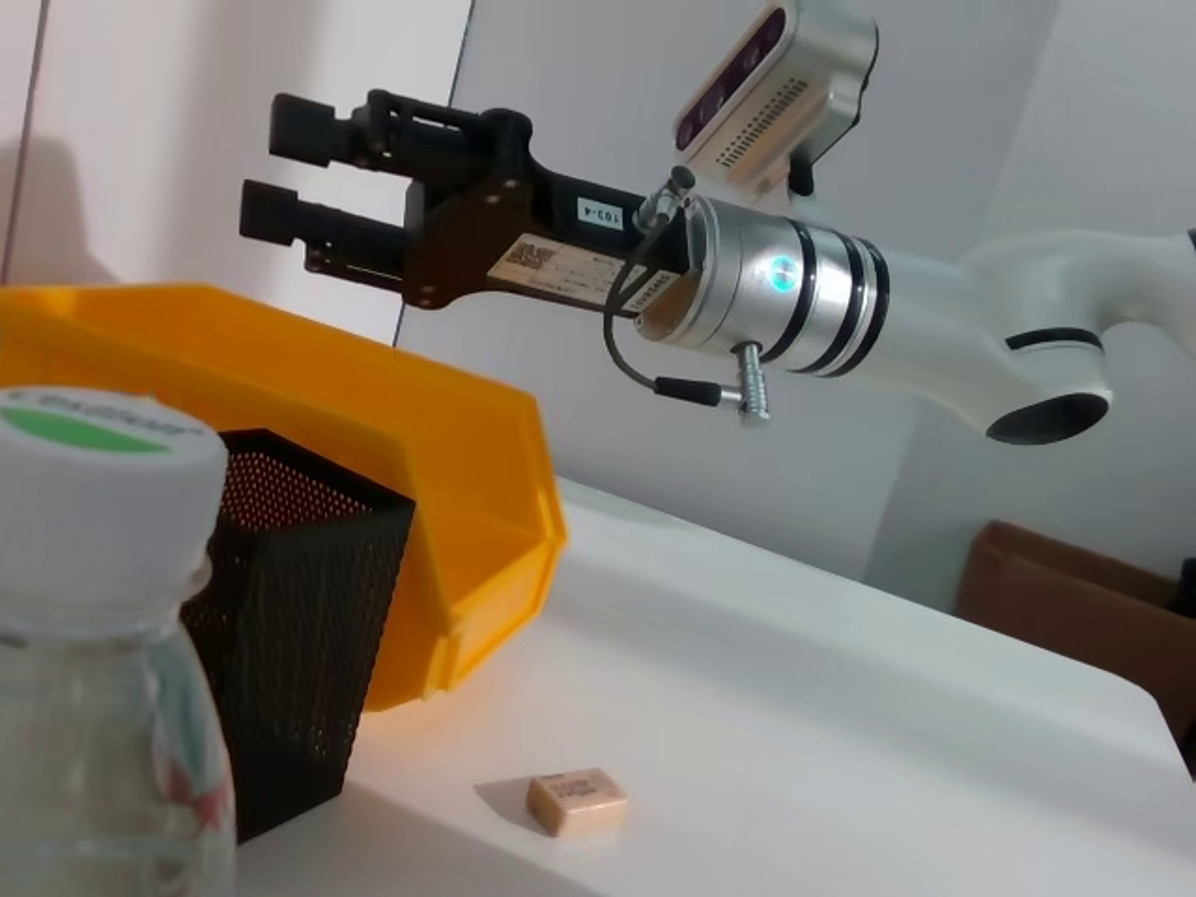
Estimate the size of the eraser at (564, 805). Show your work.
Actual size ≈ 3.4 cm
Edges: (532, 810), (624, 796)
Size in pixels = √((624 − 532)² + (810 − 796)²) = 93 px
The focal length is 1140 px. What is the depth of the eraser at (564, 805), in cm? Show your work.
Distance = focal length × actual size / size in pixels = 1140 × 3.4 / 93 = 41.7 cm
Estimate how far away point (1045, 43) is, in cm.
76.8
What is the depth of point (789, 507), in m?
0.863
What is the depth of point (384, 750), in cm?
42.8
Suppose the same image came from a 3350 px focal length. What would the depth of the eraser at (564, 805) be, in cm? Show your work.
Distance = focal length × actual size / size in pixels = 3350 × 3.4 / 93 = 122.5 cm
